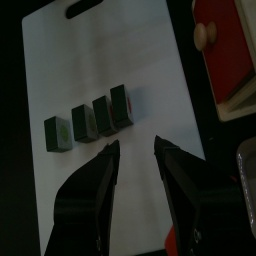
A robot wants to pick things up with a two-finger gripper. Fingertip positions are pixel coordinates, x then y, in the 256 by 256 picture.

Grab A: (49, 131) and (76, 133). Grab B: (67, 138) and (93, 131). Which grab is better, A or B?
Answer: A

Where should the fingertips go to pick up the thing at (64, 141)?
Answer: [[60, 104], [65, 170]]

